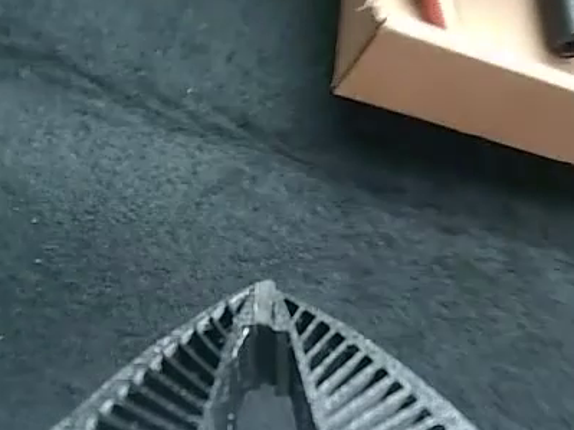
- What depth would a depth sensor at the camera report for the spot at 435,56 in cm? Round it.
= 18
- the spot at 537,344 vs the spot at 130,190, which is further away
= spot at 537,344
- How distant is the spot at 130,190 from the spot at 551,196 in cm? Round it.
= 14
- Depth check: is the spot at 120,321 in front of the spot at 475,225 from the camera's point of view?
= Yes.
- distance from camera to the spot at 551,196 in cm? Round it.
= 23
- distance camera the spot at 68,233
Use cm. Round it.
= 17
